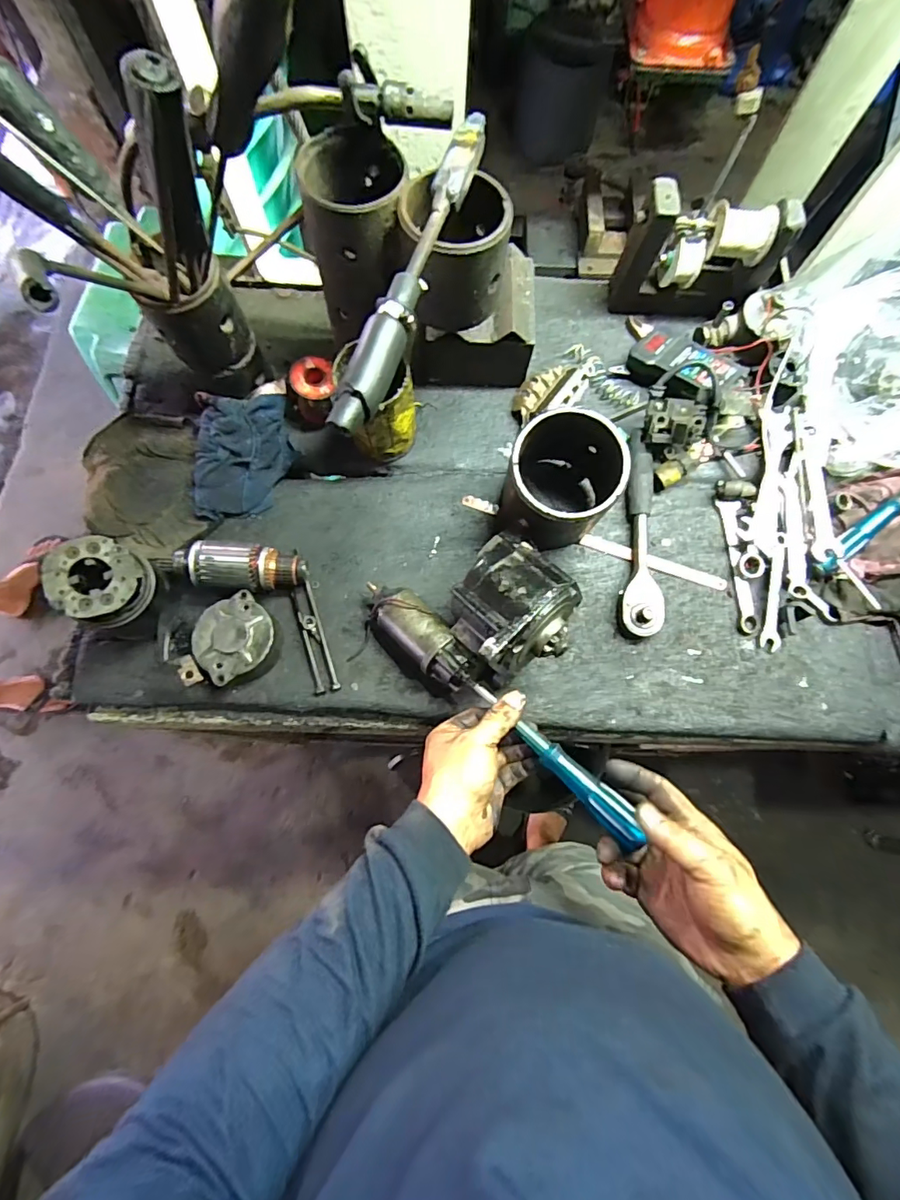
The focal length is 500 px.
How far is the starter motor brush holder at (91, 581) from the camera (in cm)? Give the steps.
Edge pixels: (40, 581), (156, 581)
Actual span across the view ≈ 10.4 cm
Apparent span = 156 - 40 = 116 px
Depth = focal length · actual span / apparent span = 500 · 10.4 / 116 = 44.8 cm
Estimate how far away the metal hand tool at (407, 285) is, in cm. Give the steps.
Edge pixels: (484, 118), (339, 432)
Actual span across the view ≈ 25.0 cm
Apparent span = √((484 - 339)² + (432 - 118)²) = 346 px
Depth = focal length · actual span / apparent span = 500 · 25.0 / 346 = 36.1 cm
